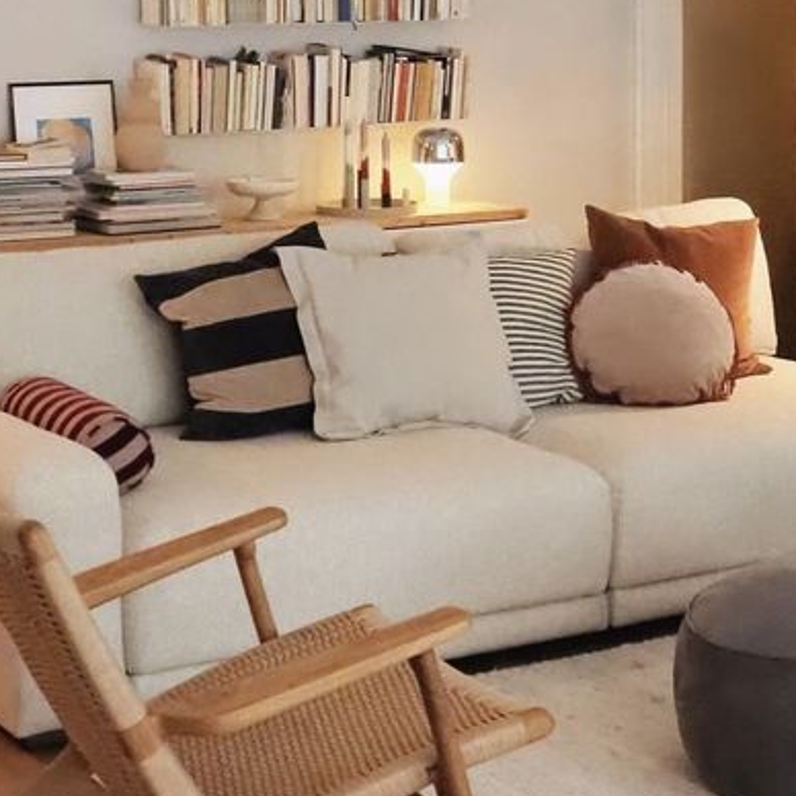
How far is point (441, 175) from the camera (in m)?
6.871
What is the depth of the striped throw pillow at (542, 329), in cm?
501.2
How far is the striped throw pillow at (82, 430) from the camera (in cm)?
417.6
